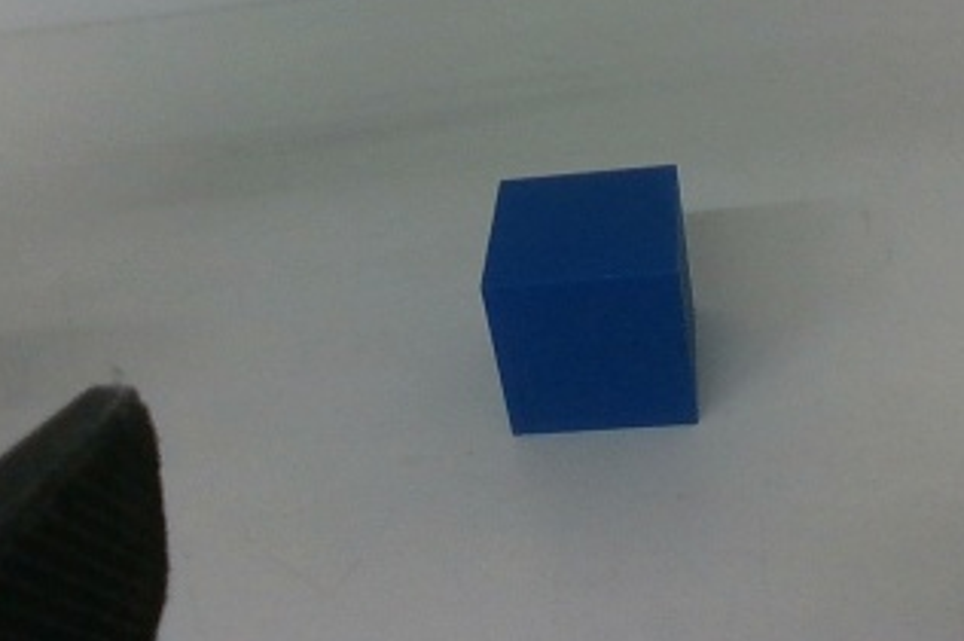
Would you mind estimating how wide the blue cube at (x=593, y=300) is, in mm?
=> 50
